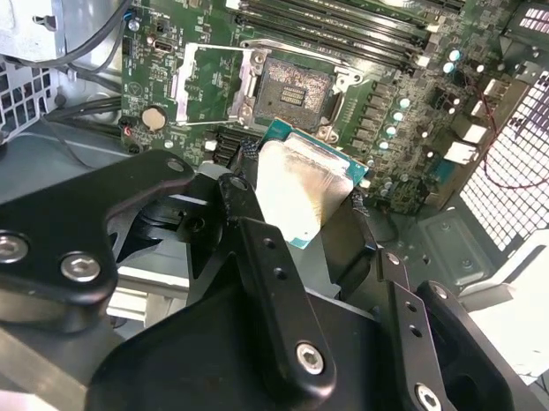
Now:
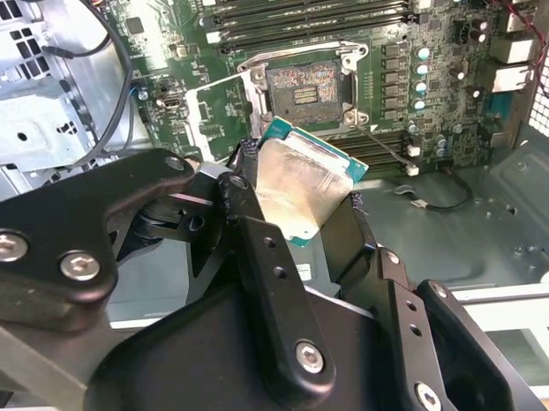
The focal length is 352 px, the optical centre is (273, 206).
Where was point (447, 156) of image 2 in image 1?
[387, 198]
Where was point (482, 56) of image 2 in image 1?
[445, 125]
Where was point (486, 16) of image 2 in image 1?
[460, 95]
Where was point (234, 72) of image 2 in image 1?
[236, 45]
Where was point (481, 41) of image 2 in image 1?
[450, 112]
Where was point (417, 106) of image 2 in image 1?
[381, 145]
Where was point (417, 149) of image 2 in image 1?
[368, 183]
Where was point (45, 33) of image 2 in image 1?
out of view
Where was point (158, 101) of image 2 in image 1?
[149, 39]
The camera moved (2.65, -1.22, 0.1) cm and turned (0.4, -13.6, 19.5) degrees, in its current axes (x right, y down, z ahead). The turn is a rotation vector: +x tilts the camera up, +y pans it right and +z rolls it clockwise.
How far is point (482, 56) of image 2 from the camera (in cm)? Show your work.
Same point in image 1: (445, 125)
Lens distortion: small
Corrected for the turn = (445, 125) rotated by (-0.4, 13.6, -19.5) degrees = (517, 39)
Parallax in x = 517 - 482 = 35 px
Pixels from centre = 517 - 273 = 244 px
Depth = (focal length * move right - pixels from centre * move ahead) / parallax = (352 * 2.65 - 244 * 0.1) / 35 = (932.8 - 24.4) / 35 = 908.4 / 35 = 26.0 cm
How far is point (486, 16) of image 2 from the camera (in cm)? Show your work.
Same point in image 1: (460, 95)
Lens distortion: small
Corrected for the turn = (460, 95) rotated by (-0.4, 13.6, -19.5) degrees = (523, 0)
Parallax in x = 523 - 486 = 37 px
Pixels from centre = 523 - 273 = 250 px
Depth = (focal length * move right - pixels from centre * move ahead) / parallax = (352 * 2.65 - 250 * 0.1) / 37 = (932.8 - 25) / 37 = 907.8 / 37 = 24.5 cm
